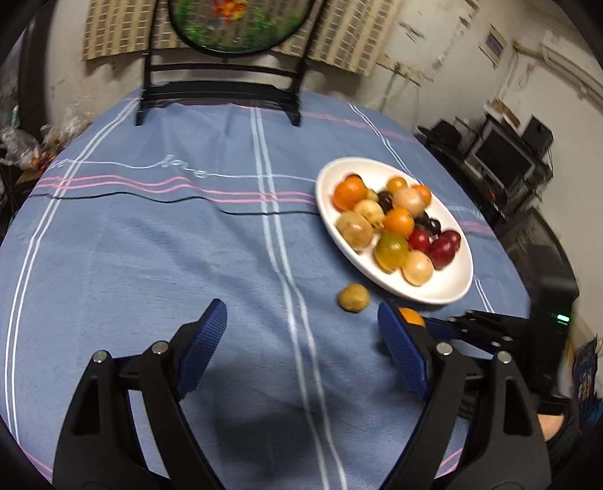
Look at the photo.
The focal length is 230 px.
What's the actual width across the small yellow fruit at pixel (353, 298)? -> 28 mm
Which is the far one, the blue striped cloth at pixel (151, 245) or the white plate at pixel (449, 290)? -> the white plate
